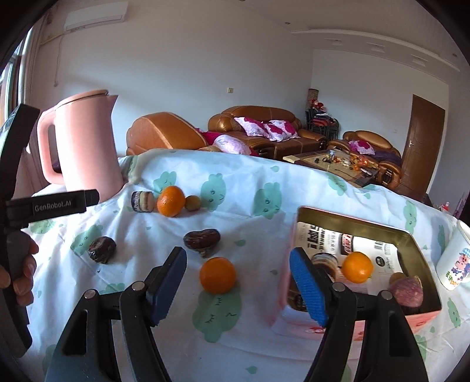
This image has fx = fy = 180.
Q1. how far away is the wrinkled dark fruit near (202, 239) from the camera in this shot
Give it in inches.
A1. Looks like 7.5 inches.

Q2. How much is the width of the wrinkled dark fruit near (202, 239) in inches?
A2. It measures about 1.2 inches.

Q3. Where along the depth axis is the small tan fruit near (192, 202), counting from the camera in inches?
A3. It's about 10.8 inches away.

Q4. Depth reading at the orange in inches?
A4. That's 6.0 inches.

